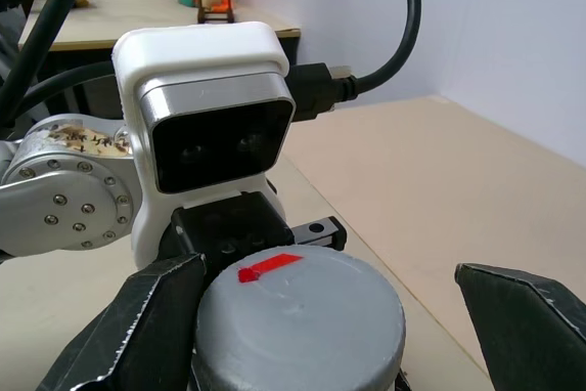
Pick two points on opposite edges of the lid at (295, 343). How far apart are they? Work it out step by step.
True span ≈ 4.4 cm
Endpoints: (196, 328), (401, 361)
Apparent span = sqrt((401 - 196)^2 + (361 - 328)^2) = 208 px
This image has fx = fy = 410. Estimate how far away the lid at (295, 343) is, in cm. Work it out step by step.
Distance = focal length * true span / apparent span = 410 * 4.4 / 208 = 8.7 cm
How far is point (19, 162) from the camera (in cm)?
16.2
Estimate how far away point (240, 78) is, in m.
0.103
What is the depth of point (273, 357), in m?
0.078
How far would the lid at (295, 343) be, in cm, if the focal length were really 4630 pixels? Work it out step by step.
Distance = focal length * true span / apparent span = 4630 * 4.4 / 208 = 97.9 cm
